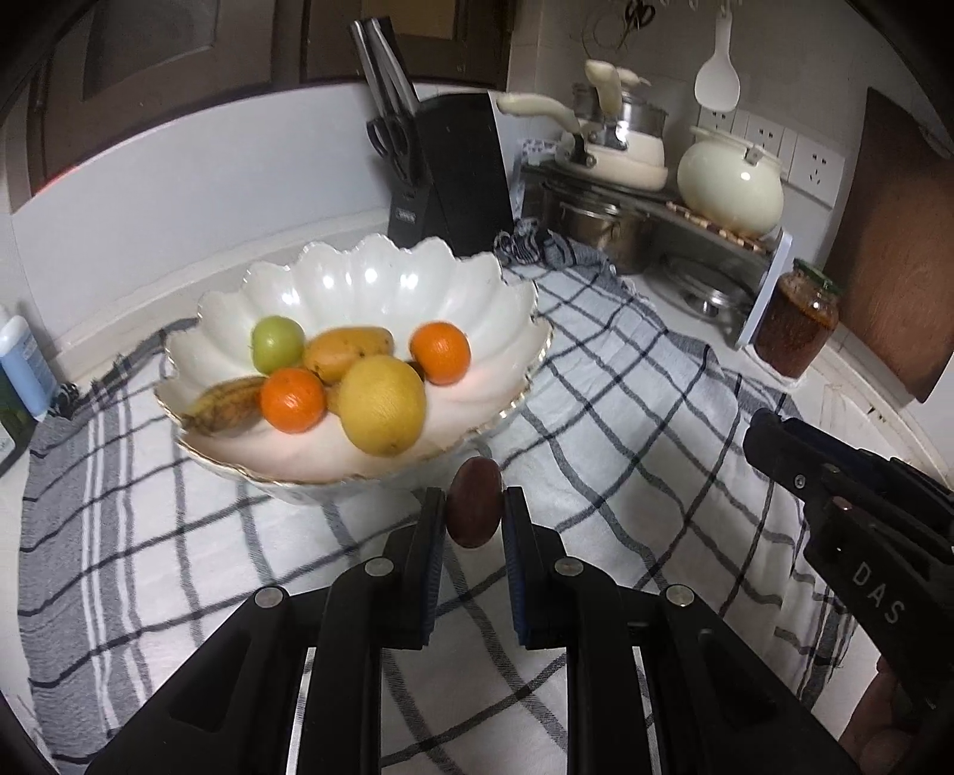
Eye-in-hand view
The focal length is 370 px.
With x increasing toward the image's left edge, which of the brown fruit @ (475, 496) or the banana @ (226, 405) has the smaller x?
the brown fruit
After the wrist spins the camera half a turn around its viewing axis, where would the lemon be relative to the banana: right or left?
left
